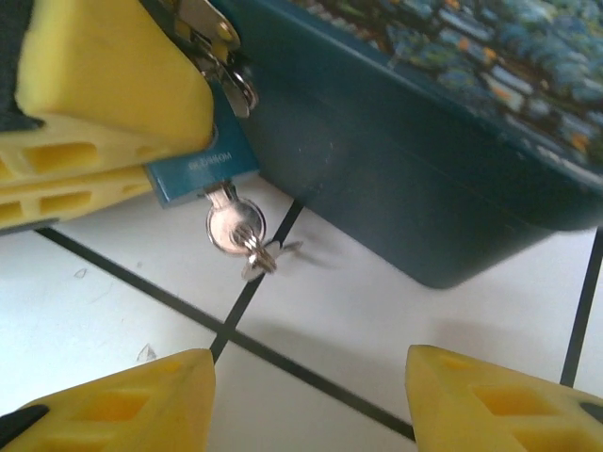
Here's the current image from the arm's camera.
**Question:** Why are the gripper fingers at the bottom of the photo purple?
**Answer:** They aren't purple; they are yellow.

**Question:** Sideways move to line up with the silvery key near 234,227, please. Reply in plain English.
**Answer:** Roughly 17 millimeters left for the silvery key near 234,227.

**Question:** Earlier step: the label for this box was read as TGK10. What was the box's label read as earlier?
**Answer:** TGK10

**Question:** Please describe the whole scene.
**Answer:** A dark teal box with a colourful picture on its top sits on white tiles with dark lines between them. Yellow gripper fingers at the upper left are by a blue padlock with silvery keys, close to a metal latch on the box. Two more yellow fingers reach in from the bottom of the view.

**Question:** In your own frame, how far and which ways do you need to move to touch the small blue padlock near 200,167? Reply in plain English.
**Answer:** About 24 millimeters left, 49 millimeters up and 8 millimeters forward.

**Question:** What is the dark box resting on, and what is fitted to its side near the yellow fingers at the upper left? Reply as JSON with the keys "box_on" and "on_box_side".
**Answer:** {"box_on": "white tiles", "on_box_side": "metal latch"}

